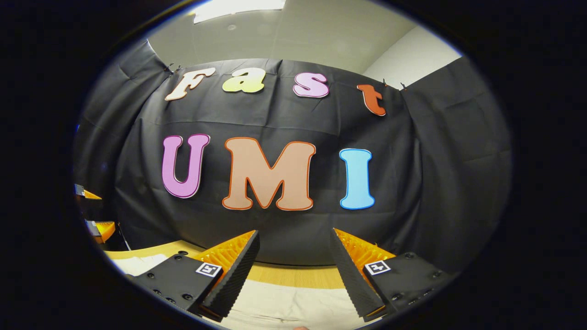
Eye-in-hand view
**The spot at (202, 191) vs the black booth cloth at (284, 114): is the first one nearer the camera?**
yes

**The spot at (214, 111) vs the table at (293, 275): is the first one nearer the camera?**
no

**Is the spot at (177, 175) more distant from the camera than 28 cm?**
yes

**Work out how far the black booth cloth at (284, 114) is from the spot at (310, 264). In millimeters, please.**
approx. 791 mm

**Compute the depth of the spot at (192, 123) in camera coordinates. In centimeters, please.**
approx. 52.4 cm

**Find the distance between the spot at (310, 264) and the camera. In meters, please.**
approx. 0.541 m

